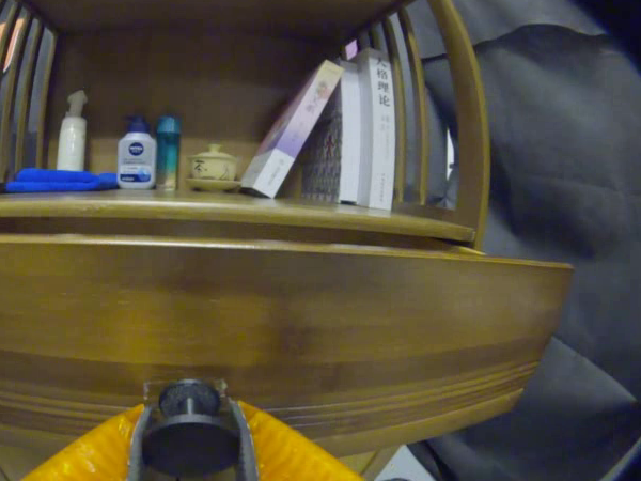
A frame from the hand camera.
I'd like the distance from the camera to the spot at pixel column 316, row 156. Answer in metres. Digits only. 0.545
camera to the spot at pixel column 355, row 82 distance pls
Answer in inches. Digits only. 17.8
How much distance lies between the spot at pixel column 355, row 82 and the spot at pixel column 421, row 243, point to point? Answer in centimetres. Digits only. 30.0
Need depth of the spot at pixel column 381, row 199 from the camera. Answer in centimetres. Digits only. 45.9
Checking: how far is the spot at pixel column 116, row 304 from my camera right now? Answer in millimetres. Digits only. 109
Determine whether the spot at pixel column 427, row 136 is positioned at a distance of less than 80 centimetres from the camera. yes
